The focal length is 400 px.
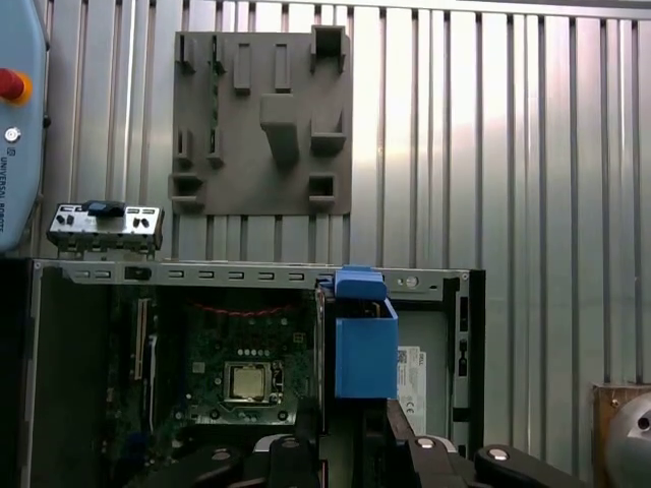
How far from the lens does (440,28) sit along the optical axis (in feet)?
1.607

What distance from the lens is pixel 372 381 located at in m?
0.122

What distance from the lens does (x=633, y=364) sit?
1.571ft

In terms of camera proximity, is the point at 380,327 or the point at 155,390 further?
the point at 155,390

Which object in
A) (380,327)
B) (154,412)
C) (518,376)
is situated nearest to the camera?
(380,327)

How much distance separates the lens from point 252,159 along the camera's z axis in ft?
1.525

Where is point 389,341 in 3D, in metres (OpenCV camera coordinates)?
(0.019, 0.028, 0.124)

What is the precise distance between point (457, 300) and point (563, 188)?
0.929ft

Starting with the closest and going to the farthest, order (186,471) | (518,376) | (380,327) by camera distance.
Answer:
(186,471)
(380,327)
(518,376)

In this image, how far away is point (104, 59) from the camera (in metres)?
0.472

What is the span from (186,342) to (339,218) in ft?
0.725

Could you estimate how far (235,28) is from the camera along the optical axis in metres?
0.479

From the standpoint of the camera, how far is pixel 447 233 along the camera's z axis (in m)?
0.478

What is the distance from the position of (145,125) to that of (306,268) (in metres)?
0.308

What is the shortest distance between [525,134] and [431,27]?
17.4cm

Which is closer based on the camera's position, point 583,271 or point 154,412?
point 154,412

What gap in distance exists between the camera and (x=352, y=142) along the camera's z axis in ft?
1.566

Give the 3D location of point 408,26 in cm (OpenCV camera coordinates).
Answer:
(10.1, -27.2, 48.9)

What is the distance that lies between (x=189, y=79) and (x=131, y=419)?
0.388 m

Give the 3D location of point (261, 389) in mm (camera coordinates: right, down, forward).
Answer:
(-70, 154, 440)

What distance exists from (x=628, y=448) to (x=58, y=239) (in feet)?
1.996

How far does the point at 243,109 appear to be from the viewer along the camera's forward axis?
0.465m

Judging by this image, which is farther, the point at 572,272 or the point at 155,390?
the point at 572,272
